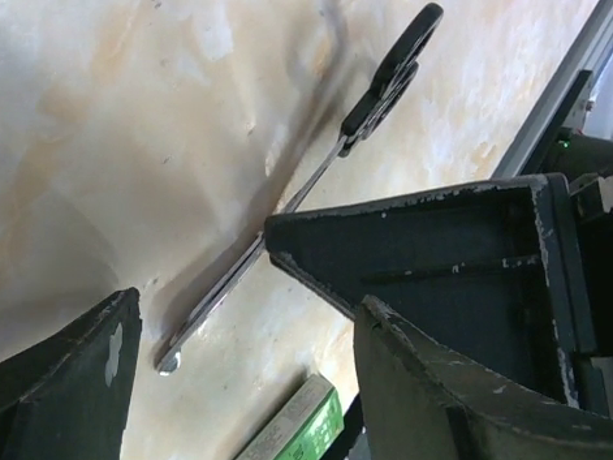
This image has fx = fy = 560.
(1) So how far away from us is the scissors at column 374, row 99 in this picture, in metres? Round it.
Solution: Approximately 0.20 m
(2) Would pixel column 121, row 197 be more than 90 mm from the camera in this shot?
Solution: Yes
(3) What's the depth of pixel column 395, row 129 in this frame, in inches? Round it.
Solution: Approximately 10 in
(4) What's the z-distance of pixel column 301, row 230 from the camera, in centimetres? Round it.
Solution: Approximately 18 cm
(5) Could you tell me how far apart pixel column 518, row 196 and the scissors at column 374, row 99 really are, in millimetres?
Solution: Approximately 61 mm
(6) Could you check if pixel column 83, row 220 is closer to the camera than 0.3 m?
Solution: Yes
